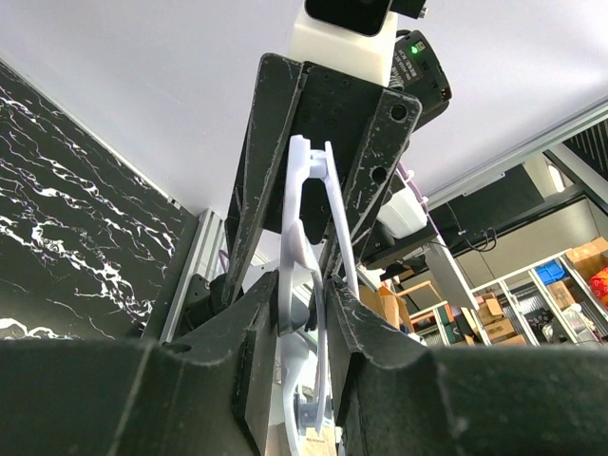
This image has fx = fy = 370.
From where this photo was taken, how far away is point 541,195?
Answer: 0.923 metres
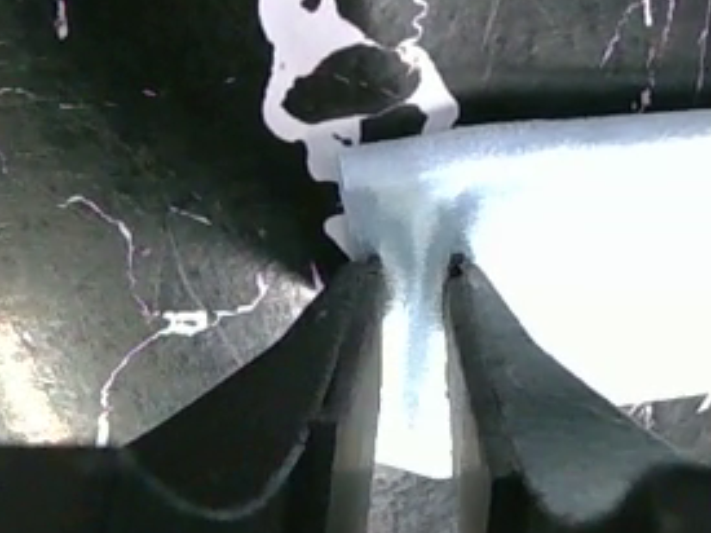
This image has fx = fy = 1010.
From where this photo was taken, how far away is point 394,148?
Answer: 0.136 metres
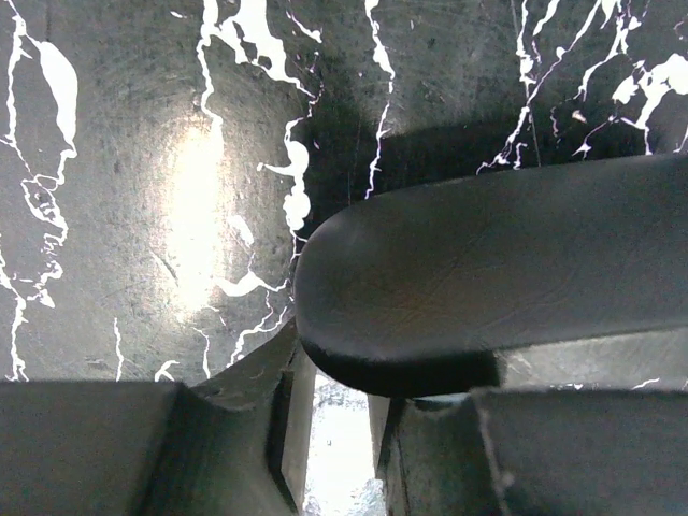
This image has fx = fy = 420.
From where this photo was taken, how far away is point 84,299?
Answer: 0.145 metres
